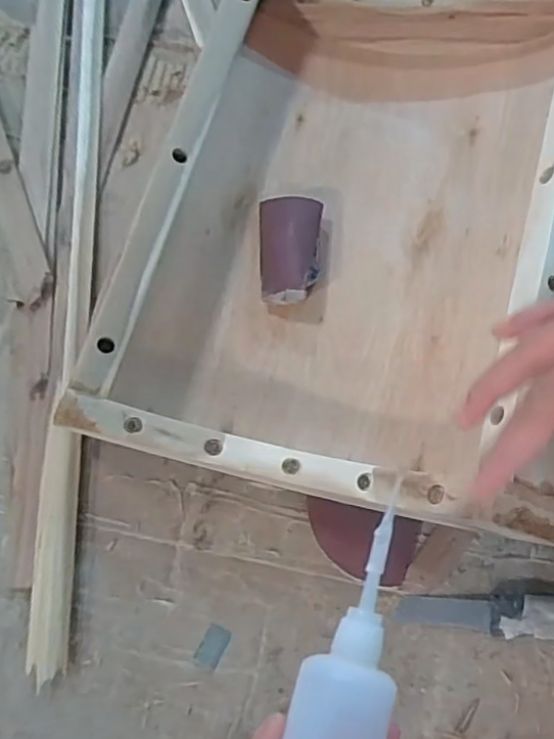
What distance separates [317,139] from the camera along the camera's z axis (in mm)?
466

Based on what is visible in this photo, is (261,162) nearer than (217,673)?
No

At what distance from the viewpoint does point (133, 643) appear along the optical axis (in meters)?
0.388

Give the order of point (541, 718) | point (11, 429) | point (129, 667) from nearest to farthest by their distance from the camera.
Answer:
point (541, 718) → point (129, 667) → point (11, 429)

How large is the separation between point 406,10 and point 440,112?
7.4 cm

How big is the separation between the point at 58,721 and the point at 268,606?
13.9cm

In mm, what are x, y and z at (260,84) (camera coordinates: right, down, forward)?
(-7, -212, 473)

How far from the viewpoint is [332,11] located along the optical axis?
1.493 ft

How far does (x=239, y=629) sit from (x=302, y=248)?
0.250 metres

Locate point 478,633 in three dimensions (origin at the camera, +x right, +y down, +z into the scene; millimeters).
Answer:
(129, 169, 356)

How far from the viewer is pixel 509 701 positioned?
34.2 centimetres

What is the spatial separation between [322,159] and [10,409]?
279 millimetres

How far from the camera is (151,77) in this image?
1.668 feet

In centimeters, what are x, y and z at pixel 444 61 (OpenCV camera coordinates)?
(13.2, -23.5, 45.7)

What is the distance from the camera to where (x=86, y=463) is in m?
0.426

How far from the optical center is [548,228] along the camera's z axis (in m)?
0.285

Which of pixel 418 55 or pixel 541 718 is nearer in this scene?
pixel 541 718

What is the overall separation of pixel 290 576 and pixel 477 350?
0.613ft

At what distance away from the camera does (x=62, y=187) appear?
481 mm

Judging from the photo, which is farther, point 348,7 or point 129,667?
point 348,7

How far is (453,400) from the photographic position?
343mm

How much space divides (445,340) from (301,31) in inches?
11.13

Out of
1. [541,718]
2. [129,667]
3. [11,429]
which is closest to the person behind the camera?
[541,718]
